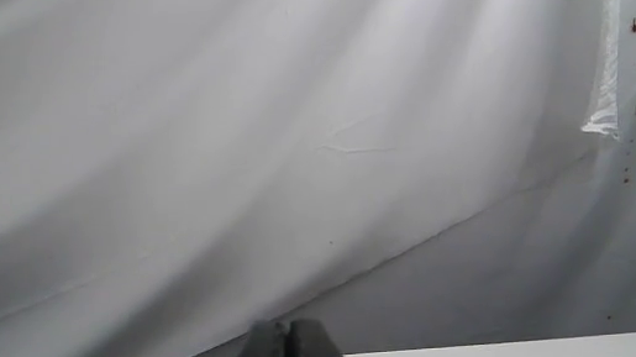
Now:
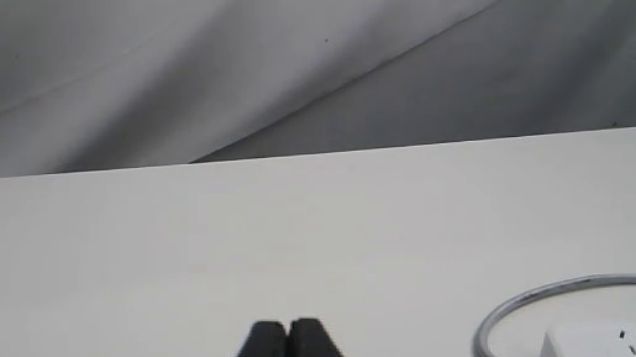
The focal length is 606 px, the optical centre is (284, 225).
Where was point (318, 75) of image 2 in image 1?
[323, 272]
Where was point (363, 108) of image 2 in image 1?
[367, 301]
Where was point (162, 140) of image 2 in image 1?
[175, 332]
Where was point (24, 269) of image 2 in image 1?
out of view
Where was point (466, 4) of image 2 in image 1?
[456, 211]
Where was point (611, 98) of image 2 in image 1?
[602, 293]
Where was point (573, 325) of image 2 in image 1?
out of view
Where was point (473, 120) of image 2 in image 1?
[472, 313]
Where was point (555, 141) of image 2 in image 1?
[549, 348]
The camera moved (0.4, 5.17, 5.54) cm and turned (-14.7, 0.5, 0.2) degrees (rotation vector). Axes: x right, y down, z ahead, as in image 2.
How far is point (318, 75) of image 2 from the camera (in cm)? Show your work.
In image 1: (323, 272)
Lens distortion: small
With the camera's turn undone = (323, 272) rotated by (14.7, -0.5, -0.2) degrees = (318, 115)
Parallax in y = 115 - 75 = 40 px
Pixels from centre = 115 - 225 = -110 px
Depth = (focal length * move down - pixels from centre * move ahead) / parallax = (606 * 5.17 - (-110) * 5.54) / 40 = (3133.02 - (-609.4)) / 40 = 3742.42 / 40 = 93.6 cm
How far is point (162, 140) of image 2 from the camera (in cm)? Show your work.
In image 1: (175, 332)
Lens distortion: small
With the camera's turn undone = (175, 332) rotated by (14.7, -0.5, -0.2) degrees = (171, 176)
Parallax in y = 176 - 140 = 36 px
Pixels from centre = 176 - 225 = -49 px
Depth = (focal length * move down - pixels from centre * move ahead) / parallax = (606 * 5.17 - (-49) * 5.54) / 36 = (3133.02 - (-271.46)) / 36 = 3404.48 / 36 = 94.6 cm
